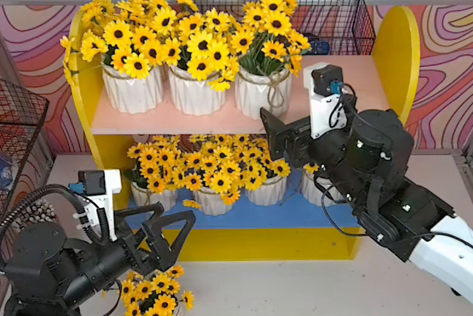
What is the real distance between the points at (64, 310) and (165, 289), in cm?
30.6
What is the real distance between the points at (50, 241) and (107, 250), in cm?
8.9
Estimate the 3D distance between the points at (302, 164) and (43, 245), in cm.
34.8
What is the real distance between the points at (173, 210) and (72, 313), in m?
0.43
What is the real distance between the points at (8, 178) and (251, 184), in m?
0.44
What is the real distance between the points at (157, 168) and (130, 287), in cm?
22.2
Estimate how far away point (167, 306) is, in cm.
78.2
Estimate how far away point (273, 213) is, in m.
0.92
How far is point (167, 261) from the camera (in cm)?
55.9
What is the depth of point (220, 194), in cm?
80.4
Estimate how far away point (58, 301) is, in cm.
49.2
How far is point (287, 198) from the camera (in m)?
0.94
